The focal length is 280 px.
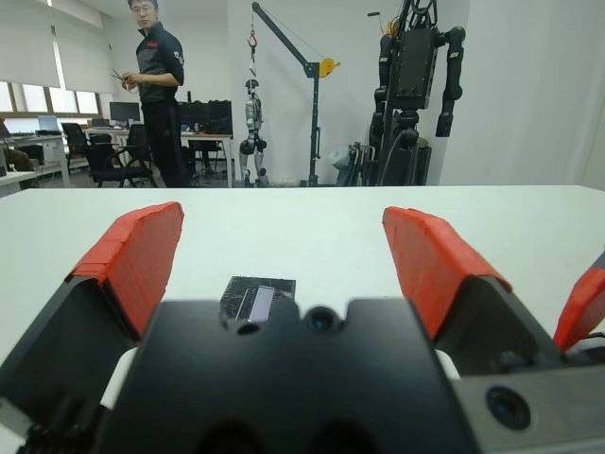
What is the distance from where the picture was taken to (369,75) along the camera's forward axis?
9.156 ft

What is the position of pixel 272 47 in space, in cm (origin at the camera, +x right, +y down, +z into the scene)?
(-11.2, -182.4, 272.9)

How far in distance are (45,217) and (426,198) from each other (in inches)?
27.76

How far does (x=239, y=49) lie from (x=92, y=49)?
2417 mm

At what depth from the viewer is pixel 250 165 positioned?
304.2 centimetres

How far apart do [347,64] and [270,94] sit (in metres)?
0.795

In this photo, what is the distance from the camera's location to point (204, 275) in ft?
0.950

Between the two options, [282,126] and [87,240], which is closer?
[87,240]

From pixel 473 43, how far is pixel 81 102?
14.780 ft

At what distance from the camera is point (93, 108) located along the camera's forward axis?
12.842 ft

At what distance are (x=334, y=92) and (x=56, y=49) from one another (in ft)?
10.888

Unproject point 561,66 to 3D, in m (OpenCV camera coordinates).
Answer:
(2.404, -1.484, 2.359)

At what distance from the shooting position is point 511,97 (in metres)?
2.485

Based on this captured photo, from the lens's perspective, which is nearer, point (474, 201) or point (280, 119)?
point (474, 201)

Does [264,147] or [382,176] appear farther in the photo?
[264,147]

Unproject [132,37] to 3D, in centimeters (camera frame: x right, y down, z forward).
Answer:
(-202.0, -266.6, 374.6)

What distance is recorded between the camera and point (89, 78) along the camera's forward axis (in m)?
3.740

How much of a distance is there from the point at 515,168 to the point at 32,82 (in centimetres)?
520.7

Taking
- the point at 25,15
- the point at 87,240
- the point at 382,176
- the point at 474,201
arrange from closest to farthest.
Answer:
1. the point at 87,240
2. the point at 474,201
3. the point at 382,176
4. the point at 25,15

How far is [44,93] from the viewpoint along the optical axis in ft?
10.725

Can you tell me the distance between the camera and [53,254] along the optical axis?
0.326 meters

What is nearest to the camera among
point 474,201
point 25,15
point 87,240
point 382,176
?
point 87,240

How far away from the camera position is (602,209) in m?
0.559
